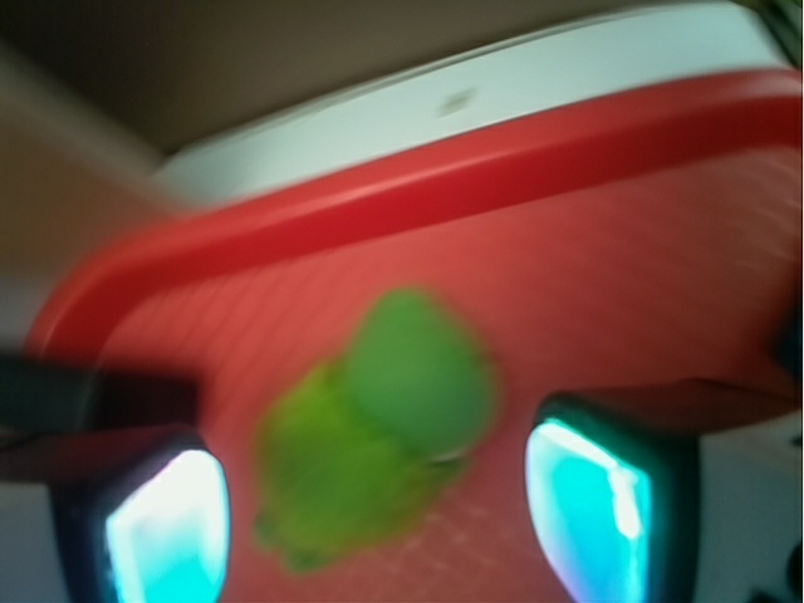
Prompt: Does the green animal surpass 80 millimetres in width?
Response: nope

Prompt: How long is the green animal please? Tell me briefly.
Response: It measures roughly 82 millimetres.

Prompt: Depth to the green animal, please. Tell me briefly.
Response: Roughly 113 millimetres.

